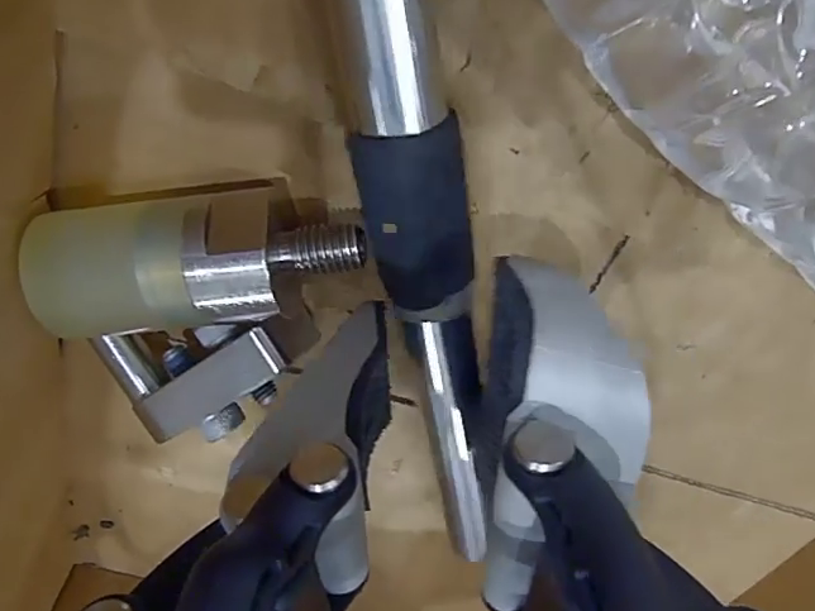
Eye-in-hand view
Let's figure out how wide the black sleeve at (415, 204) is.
1.9 cm
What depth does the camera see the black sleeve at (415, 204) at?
10.8 cm
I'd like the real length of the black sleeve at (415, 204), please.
3.3 cm
